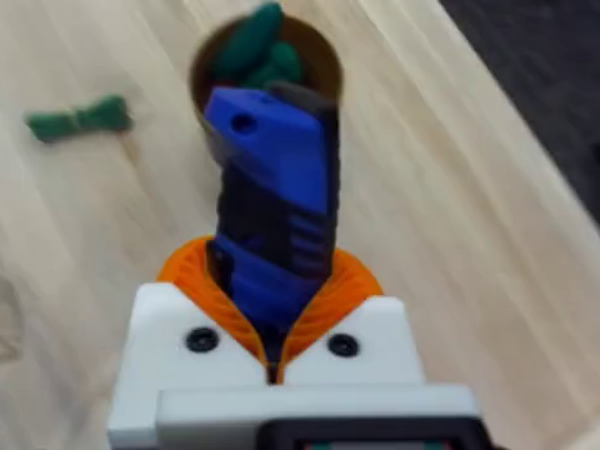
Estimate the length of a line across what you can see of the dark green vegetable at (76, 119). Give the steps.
Physical span: about 9.6 cm
Edges: (29, 127), (128, 111)
Apparent span = sqrt((128 - 29)^2 + (127 - 111)^2) = 100 px
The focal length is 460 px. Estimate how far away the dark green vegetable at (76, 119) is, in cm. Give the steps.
Distance = focal length * physical span / apparent span = 460 * 9.6 / 100 = 44.2 cm
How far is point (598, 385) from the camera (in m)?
0.48
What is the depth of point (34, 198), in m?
0.46
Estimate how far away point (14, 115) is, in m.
0.47
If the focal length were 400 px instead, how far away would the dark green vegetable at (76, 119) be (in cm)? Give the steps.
Distance = focal length * physical span / apparent span = 400 * 9.6 / 100 = 38.4 cm
